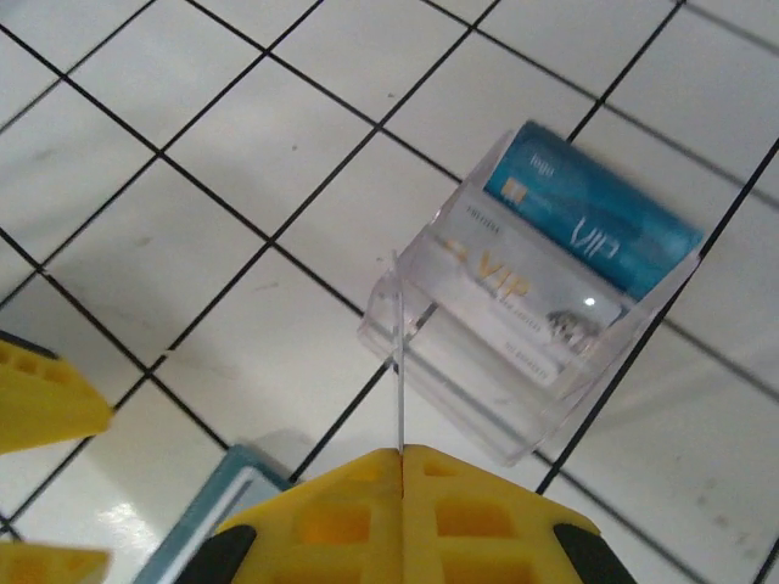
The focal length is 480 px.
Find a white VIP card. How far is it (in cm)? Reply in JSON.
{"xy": [511, 292], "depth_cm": 22.4}
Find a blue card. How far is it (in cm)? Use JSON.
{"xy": [597, 213], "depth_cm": 21.1}
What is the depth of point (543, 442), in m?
0.242
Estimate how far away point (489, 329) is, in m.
0.236
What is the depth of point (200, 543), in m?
0.231
